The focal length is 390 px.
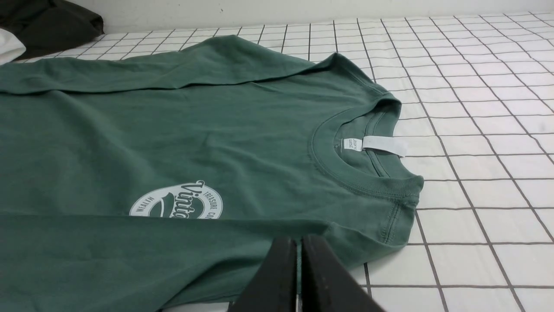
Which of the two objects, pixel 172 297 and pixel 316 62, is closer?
pixel 172 297

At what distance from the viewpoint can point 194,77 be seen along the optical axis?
1.940ft

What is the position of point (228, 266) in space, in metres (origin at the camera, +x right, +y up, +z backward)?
(-0.042, -0.075, -0.287)

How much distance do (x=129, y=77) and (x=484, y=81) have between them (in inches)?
20.76

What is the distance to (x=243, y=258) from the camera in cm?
28.8

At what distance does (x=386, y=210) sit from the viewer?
33.7 centimetres

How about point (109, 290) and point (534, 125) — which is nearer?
point (109, 290)

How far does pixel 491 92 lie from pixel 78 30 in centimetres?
71.6

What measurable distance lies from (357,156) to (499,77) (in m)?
0.292

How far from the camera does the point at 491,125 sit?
0.450 meters

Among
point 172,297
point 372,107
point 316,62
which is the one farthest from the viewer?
point 316,62

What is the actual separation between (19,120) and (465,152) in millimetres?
563

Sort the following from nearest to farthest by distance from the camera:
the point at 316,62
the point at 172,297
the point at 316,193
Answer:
the point at 172,297
the point at 316,193
the point at 316,62

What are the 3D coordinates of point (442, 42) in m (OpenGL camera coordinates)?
(0.269, 0.208, -0.677)

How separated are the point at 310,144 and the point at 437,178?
0.437 feet

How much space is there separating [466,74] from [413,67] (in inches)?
2.98

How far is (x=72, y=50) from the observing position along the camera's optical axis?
74.3 centimetres

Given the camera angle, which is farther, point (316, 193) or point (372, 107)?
point (372, 107)

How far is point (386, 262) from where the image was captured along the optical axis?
0.972ft

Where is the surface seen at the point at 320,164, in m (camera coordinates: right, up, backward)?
(0.035, -0.001, -0.400)

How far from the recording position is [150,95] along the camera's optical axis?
559 mm

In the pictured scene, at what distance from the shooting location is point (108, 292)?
0.898 ft

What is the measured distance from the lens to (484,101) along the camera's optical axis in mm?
499
